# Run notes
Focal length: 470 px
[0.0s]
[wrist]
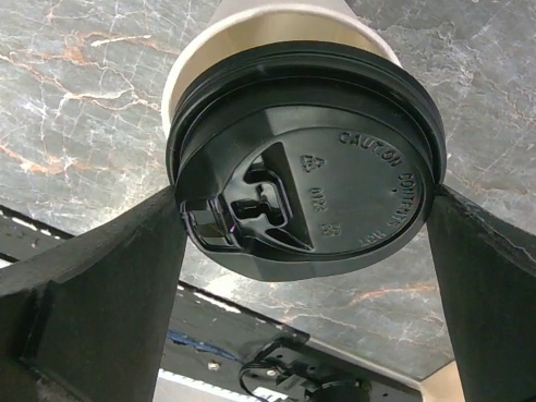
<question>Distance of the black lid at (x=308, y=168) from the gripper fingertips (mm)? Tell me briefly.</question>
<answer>About 18 millimeters from the black lid at (x=308, y=168).</answer>
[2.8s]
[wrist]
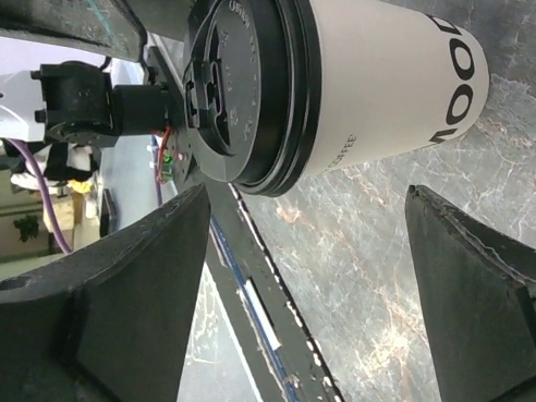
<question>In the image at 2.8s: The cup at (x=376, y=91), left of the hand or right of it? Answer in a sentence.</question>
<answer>The answer is right.</answer>
